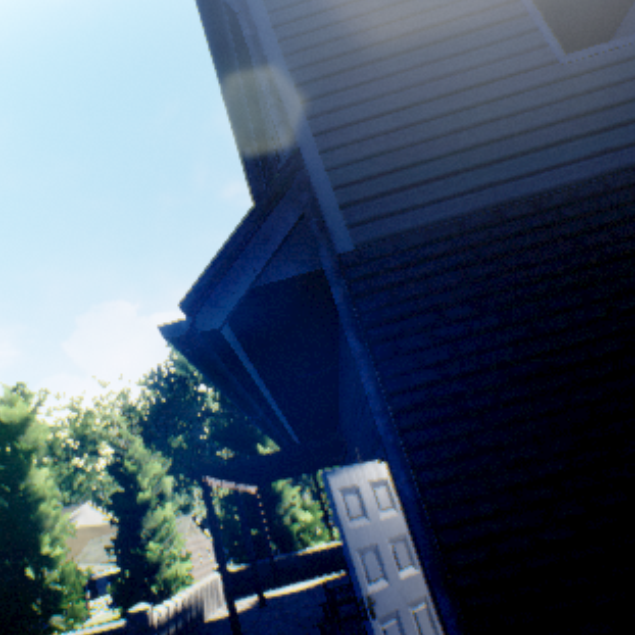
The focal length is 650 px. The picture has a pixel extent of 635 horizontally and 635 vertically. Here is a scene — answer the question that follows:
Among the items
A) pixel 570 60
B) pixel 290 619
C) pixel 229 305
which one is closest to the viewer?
pixel 229 305

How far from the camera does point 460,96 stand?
523 cm

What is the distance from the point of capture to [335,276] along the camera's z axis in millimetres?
4935

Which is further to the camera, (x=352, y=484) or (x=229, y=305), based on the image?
(x=352, y=484)

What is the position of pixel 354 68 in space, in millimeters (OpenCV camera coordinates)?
(304, -2075, 5326)

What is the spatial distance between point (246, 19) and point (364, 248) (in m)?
2.43

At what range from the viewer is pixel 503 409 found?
4.65 m

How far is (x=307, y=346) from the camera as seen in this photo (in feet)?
24.7

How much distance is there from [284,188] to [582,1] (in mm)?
5778

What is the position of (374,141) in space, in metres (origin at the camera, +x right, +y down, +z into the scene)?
(0.43, -1.39, 5.15)

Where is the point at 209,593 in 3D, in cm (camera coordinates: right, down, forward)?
(-327, 771, 2004)

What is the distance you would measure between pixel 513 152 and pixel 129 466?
2815 centimetres

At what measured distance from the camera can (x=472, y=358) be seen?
4.74 m

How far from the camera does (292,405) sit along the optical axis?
37.7ft

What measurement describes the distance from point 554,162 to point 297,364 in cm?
419

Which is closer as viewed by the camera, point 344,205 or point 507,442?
point 507,442

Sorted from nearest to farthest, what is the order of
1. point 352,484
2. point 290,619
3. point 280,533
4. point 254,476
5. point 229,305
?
1. point 229,305
2. point 352,484
3. point 290,619
4. point 254,476
5. point 280,533

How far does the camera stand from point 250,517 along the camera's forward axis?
3021cm

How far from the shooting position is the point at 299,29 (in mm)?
5440

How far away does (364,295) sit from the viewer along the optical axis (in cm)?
485

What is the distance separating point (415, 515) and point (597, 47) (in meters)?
3.73

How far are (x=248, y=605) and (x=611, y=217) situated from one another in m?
17.6
